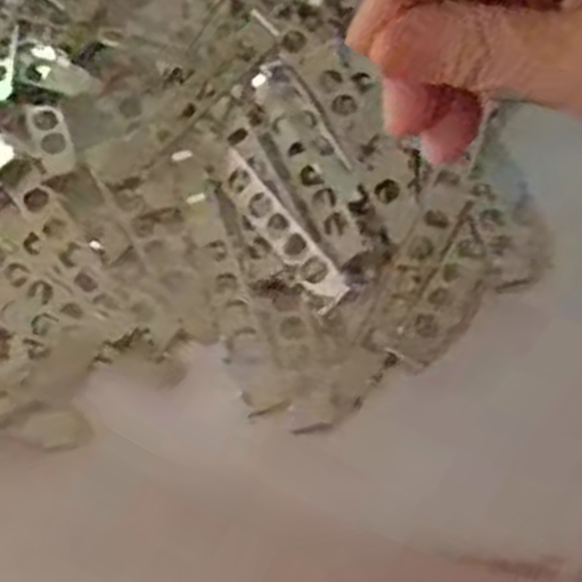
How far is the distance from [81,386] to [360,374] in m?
0.135

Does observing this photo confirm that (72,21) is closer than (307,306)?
No

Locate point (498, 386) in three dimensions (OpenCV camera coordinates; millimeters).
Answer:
(100, 46, 494)

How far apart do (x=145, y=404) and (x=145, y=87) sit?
0.175 metres

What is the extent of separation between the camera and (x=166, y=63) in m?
0.539

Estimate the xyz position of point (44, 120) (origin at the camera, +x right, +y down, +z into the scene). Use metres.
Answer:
(-0.127, -0.089, 0.507)

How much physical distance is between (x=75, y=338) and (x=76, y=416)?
3.8cm

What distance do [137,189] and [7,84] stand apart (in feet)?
0.284

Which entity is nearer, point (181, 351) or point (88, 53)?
point (181, 351)

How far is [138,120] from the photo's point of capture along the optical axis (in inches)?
20.69

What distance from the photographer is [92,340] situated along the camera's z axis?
479 mm

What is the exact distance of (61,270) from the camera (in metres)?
0.490

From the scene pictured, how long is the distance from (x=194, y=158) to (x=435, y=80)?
0.235 meters

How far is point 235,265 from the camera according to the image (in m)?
0.500

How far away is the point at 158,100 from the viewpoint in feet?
1.743

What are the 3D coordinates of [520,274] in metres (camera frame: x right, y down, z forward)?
(0.113, -0.008, 0.512)

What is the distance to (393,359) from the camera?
49.2cm

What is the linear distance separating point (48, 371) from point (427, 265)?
0.639 ft

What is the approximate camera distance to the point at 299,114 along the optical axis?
1.755 ft

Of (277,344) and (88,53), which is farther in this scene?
(88,53)

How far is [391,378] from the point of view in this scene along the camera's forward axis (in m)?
0.489
